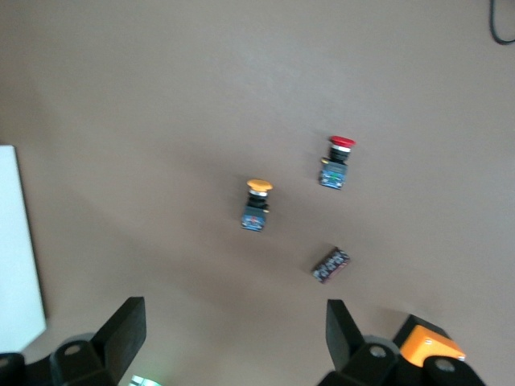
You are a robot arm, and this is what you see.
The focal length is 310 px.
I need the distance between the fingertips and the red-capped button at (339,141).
0.362 m

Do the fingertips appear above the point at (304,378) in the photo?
yes

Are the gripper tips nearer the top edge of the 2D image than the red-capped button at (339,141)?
no

